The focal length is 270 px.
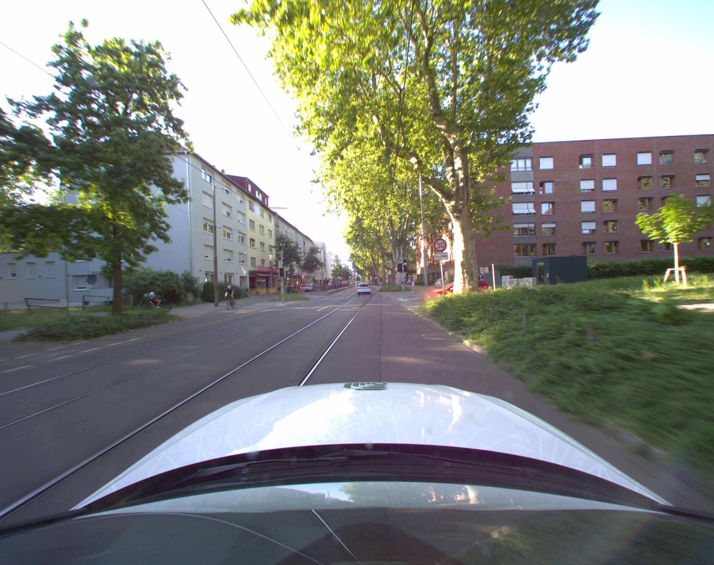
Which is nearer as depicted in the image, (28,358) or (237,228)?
(28,358)

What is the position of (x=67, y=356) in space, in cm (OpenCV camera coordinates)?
(-758, 191, 689)

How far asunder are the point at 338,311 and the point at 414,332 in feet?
24.6

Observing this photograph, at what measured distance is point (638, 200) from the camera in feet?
127

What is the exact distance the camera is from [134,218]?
12.1 meters

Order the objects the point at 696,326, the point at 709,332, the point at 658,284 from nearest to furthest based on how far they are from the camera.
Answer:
the point at 709,332
the point at 696,326
the point at 658,284

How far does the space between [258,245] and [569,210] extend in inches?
1858

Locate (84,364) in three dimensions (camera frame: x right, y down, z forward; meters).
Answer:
(-6.07, 1.80, 5.84)

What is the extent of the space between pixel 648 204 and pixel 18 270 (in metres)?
76.9

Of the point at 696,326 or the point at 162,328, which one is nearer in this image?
the point at 696,326

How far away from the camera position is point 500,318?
6.69m

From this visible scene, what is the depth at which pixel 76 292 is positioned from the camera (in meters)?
26.2

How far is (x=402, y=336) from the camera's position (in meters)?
7.55

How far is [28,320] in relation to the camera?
45.5ft

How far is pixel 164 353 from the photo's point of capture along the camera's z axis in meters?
6.51

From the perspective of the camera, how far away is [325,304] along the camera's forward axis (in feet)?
66.0

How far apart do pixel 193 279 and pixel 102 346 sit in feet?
65.6

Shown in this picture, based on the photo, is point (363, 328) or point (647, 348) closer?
point (647, 348)

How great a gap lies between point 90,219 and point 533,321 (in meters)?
15.5

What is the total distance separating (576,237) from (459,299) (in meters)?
41.5

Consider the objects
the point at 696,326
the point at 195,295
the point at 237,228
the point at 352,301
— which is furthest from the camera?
the point at 237,228

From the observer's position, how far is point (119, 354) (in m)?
6.53

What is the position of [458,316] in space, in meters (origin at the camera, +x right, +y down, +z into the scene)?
(2.99, 1.08, 8.26)
